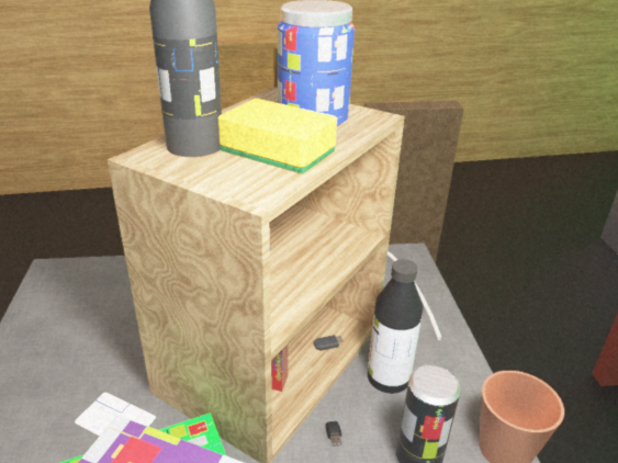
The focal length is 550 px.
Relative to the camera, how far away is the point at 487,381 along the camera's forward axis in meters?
0.64

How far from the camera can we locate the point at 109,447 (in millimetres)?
426

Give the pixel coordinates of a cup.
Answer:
(521,410)

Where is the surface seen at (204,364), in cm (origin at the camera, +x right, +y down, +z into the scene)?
(-11.6, 14.9, 60.7)

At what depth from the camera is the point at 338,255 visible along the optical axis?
0.69m

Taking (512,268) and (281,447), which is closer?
(281,447)

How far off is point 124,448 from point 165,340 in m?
0.21

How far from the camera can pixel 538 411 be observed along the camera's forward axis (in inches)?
25.58

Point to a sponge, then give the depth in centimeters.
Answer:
(278, 135), 51.0 centimeters

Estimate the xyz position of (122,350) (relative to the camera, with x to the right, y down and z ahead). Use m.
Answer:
(-0.270, 0.172, 0.780)

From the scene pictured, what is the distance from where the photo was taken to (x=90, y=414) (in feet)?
2.25

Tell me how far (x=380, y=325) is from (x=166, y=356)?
263 mm

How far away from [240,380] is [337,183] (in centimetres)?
29.5

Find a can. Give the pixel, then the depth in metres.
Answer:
(426,421), 0.571 metres

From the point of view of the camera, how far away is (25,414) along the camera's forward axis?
0.68m

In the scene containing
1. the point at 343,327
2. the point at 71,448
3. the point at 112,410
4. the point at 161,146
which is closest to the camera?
the point at 161,146

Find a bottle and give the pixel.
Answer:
[395, 329]

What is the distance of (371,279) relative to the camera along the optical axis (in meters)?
0.78

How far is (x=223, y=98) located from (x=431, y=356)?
2202mm

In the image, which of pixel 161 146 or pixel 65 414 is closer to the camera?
pixel 161 146

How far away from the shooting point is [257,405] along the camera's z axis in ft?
1.92
